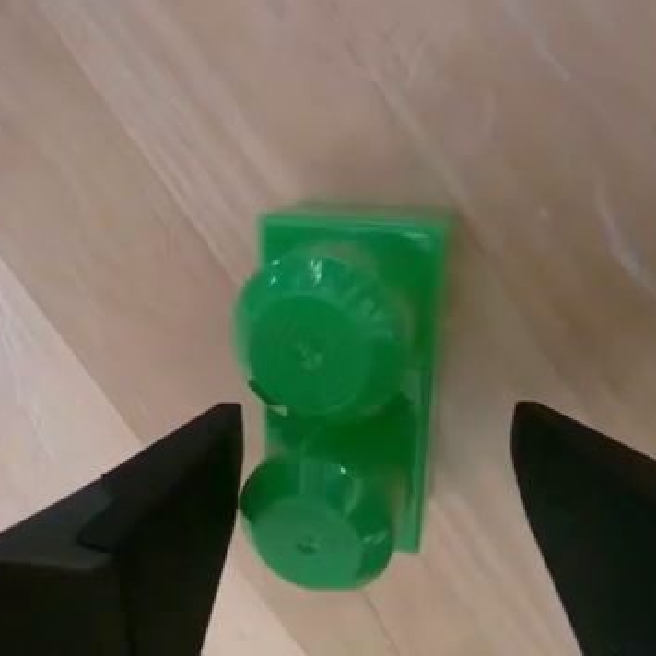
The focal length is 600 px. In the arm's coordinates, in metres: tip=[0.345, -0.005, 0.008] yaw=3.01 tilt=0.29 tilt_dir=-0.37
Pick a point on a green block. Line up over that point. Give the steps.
Green block: pixel (341, 389)
Going straight down, the gripper lands at: (386, 433)
Offset right in the picture ≈ -0.003 m
Offset up in the picture ≈ 0.017 m
Picture right, in the arm's axes = (cos(yaw), sin(yaw)) = (cos(3.01), sin(3.01)) = (-0.991, 0.131)
Picture up, in the arm's axes = (-sin(yaw), cos(yaw)) = (-0.131, -0.991)
Move = offset right × picture right + offset up × picture up = -0.003 × (-0.991, 0.131) + 0.017 × (-0.131, -0.991) = (0.001, -0.017) m
Goal = tip + move = (0.345, -0.005) + (0.001, -0.017) = (0.346, -0.022) m
Length of the move = √(0.001² + (-0.017)²) = 0.017 m
Lined up already (within 0.02 m)? 0.017 < 0.02, so yes
